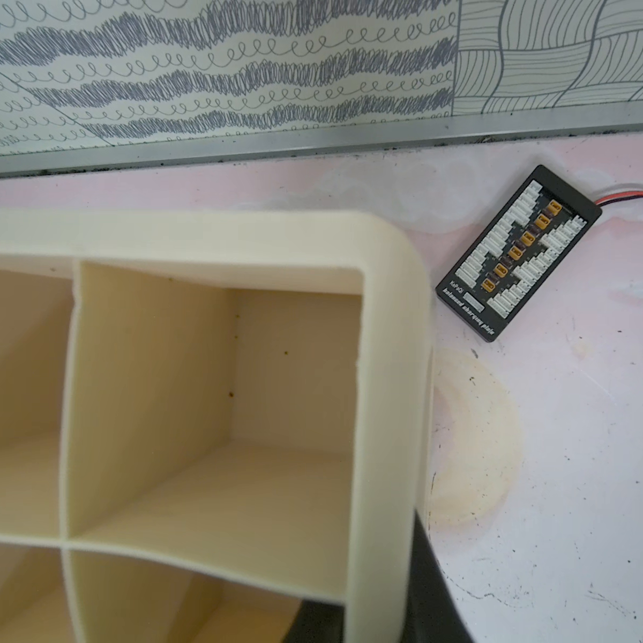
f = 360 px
### Find the true width of the black connector board located at (547, 215). Report lengths in mm.
67 mm

### Guess the length of the black connector board located at (547, 215). Report lengths in mm.
143 mm

### Estimate how far from the lens the black connector board located at (547, 215) is. Report lengths in mm.
316 mm

